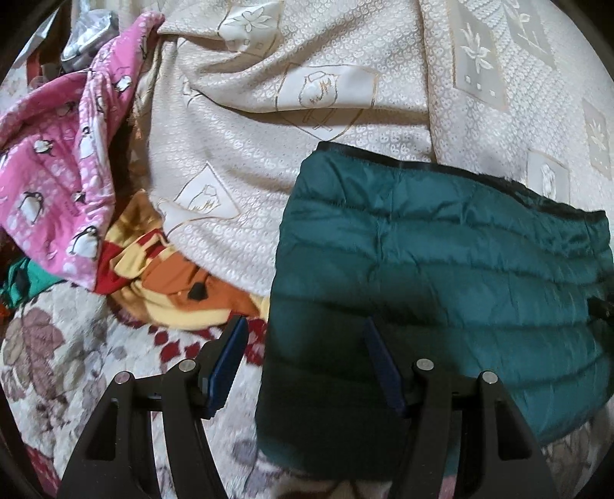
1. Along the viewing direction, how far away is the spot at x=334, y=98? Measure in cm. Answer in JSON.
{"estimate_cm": 22.2}
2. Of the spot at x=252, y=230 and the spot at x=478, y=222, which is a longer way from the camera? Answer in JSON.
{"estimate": "spot at x=252, y=230"}
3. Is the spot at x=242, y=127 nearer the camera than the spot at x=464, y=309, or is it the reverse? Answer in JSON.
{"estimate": "spot at x=464, y=309"}
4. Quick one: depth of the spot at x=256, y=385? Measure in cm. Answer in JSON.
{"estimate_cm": 18.2}
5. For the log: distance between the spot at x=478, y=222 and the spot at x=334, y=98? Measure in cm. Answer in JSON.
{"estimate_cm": 19.9}
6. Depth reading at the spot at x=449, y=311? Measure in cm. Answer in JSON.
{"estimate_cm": 11.9}
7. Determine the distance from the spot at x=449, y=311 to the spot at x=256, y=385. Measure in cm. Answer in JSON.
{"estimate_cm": 16.4}
